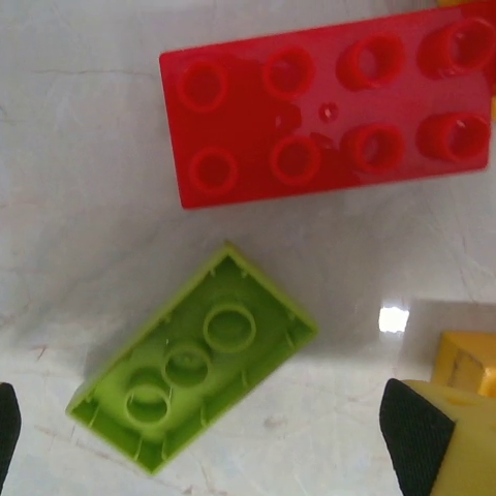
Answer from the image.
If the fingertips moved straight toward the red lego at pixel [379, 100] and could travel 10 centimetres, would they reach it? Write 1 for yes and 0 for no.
1
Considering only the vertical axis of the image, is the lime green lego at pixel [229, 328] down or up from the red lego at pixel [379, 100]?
down
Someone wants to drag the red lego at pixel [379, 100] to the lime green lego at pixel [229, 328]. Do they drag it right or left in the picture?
left
